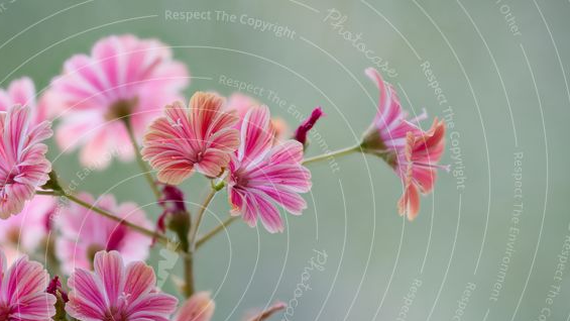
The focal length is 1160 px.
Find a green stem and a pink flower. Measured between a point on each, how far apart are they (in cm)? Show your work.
Green stem: pixel (111, 216), depth ≈ 26.8 cm
Pink flower: pixel (113, 95), depth ≈ 30.0 cm
Offset across the image ≈ 3.3 cm
Depth offset = 30.0 - 26.8 = 3.2 cm
Distance = sqrt(offset across the image^2 + depth offset^2) = sqrt(3.3^2 + 3.2^2) = 4.6 cm
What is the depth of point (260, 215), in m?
0.257
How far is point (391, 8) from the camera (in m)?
0.395
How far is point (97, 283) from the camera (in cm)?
25.4
